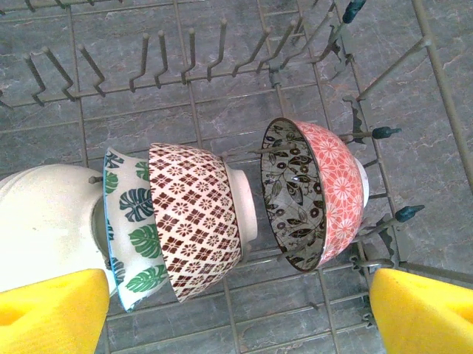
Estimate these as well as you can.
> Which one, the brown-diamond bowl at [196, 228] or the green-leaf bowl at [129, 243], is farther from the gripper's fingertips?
The green-leaf bowl
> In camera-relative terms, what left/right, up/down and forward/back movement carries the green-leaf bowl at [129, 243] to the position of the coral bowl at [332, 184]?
Right by 121 mm, up by 35 mm and forward by 1 mm
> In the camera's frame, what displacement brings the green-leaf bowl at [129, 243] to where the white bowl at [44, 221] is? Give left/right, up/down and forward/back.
Left by 52 mm, up by 13 mm and forward by 2 mm
